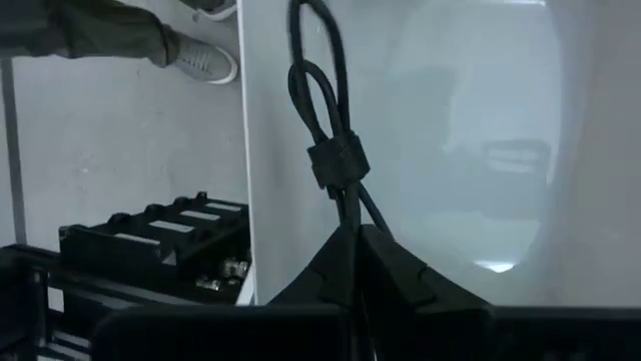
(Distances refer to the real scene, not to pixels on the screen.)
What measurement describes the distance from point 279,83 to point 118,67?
3.848ft

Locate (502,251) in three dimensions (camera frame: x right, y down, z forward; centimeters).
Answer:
(9.8, 3.7, 17.6)

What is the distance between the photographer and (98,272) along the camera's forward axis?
0.246 metres

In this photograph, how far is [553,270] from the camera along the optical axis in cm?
16.9

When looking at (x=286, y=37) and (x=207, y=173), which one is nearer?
(x=286, y=37)

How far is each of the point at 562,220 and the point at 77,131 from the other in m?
1.398

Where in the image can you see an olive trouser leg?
(86,29)

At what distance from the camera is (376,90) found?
18.4 cm

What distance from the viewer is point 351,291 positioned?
0.211 feet

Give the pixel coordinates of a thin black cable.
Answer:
(336, 150)

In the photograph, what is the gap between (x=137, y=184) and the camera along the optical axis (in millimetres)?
1081

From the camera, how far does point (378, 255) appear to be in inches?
3.17

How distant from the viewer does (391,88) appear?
182mm

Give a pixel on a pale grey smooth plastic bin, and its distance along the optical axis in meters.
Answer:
(471,130), 0.172 meters

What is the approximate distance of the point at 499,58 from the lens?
16.2 centimetres

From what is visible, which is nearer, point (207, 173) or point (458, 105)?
point (458, 105)

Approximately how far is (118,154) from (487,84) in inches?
47.28

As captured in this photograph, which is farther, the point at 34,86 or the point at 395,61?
the point at 34,86

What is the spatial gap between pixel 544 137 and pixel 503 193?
33 mm

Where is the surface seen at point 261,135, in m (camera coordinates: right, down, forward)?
(-0.021, -0.017, 0.116)
